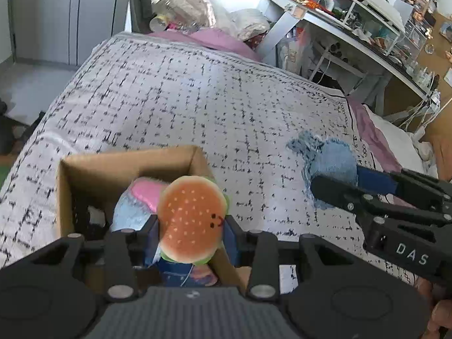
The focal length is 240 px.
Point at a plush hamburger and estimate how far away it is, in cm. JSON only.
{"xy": [193, 219], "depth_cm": 14.1}
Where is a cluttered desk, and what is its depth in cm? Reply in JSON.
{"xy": [342, 16], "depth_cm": 79.0}
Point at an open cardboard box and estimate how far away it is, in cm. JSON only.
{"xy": [126, 162], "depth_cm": 25.7}
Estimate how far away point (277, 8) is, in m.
0.968
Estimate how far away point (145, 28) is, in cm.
75.0
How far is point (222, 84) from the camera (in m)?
0.562
